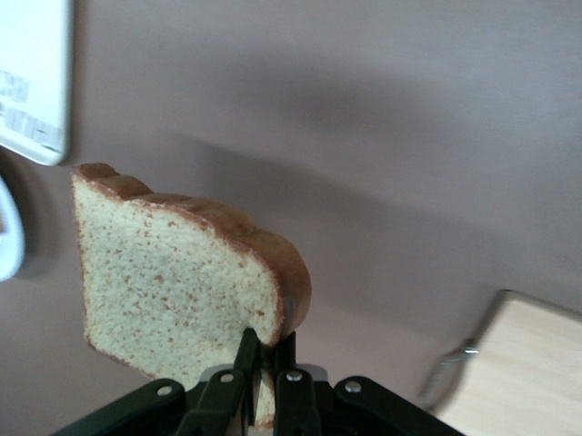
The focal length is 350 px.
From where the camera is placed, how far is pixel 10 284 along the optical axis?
52.6 cm

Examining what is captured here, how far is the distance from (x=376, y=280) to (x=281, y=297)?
0.21 metres

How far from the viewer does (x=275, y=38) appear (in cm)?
28.9

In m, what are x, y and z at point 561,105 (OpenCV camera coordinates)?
(0.189, -0.080, 0.245)

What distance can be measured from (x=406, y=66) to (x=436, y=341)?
25.0 cm

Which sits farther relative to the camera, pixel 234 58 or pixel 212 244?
pixel 234 58

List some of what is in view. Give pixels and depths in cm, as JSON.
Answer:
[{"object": "slice", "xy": [177, 281], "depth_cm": 16.2}]

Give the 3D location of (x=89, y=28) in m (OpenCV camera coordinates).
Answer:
(-0.198, -0.186, 0.339)

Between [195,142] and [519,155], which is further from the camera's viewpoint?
[195,142]

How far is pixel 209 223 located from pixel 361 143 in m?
0.19

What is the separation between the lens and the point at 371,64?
0.897ft

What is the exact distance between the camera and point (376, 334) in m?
0.35

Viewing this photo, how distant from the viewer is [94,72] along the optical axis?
35.4 cm

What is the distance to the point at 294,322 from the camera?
0.485 feet

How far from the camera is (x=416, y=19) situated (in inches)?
10.00

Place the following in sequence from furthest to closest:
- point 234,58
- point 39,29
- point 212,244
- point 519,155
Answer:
point 39,29, point 234,58, point 519,155, point 212,244

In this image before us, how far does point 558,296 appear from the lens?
28.8 cm

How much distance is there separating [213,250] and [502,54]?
0.24m
